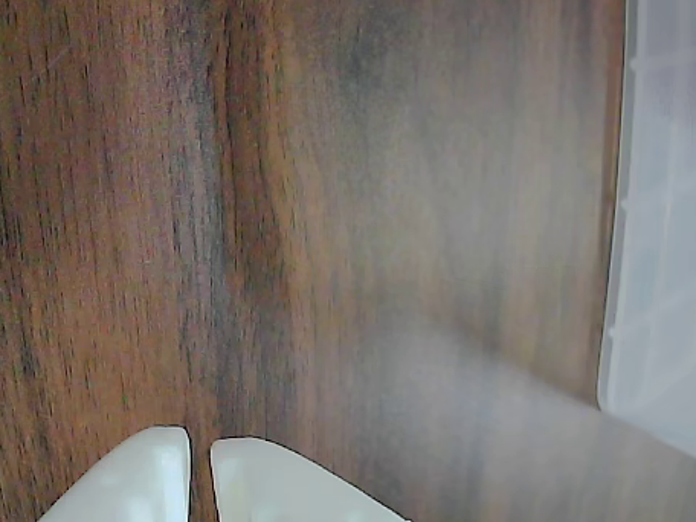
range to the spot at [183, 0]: 0.11m
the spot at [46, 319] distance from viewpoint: 0.11m
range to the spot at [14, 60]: 0.09m
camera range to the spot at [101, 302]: 0.12m
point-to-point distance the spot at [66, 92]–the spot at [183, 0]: 0.05m
